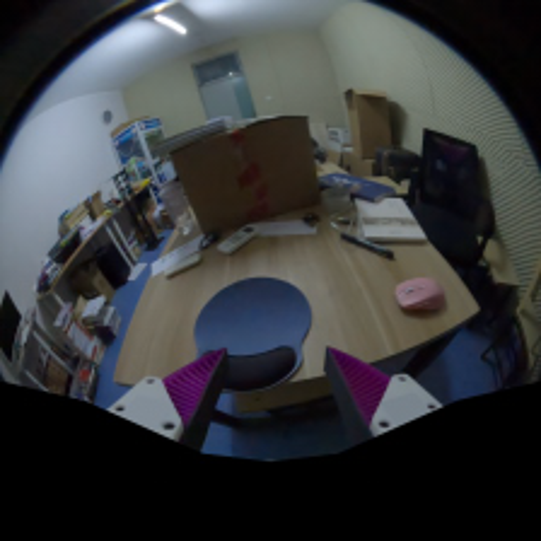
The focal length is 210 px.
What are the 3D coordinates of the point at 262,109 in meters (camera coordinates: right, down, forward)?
(-0.151, -2.738, 2.839)

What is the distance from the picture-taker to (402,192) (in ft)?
4.14

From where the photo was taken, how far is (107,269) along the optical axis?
5.712 ft

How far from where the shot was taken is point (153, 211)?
8.681ft

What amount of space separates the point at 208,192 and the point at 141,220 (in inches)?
92.37

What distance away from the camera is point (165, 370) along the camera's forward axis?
0.34 meters

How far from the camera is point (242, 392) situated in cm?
28.6

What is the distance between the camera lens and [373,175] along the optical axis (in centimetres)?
177.6

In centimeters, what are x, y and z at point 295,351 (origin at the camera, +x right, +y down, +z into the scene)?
(4.0, 13.0, 31.9)

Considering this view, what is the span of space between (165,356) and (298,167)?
24.29 inches

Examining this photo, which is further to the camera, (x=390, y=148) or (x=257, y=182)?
(x=390, y=148)

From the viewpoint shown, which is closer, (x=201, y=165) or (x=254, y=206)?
(x=201, y=165)

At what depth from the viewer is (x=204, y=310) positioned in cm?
43.5

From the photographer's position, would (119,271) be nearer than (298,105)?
Yes

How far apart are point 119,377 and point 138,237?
103.44 inches

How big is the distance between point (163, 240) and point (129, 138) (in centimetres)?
192.5

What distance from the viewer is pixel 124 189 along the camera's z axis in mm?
2061

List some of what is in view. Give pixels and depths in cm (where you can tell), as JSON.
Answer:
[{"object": "round blue mouse mat", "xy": [252, 315], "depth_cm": 39.6}, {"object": "open cardboard box", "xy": [247, 175], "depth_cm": 57.9}, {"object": "black chair", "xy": [450, 175]}, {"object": "wooden table", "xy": [339, 278], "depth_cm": 42.1}]
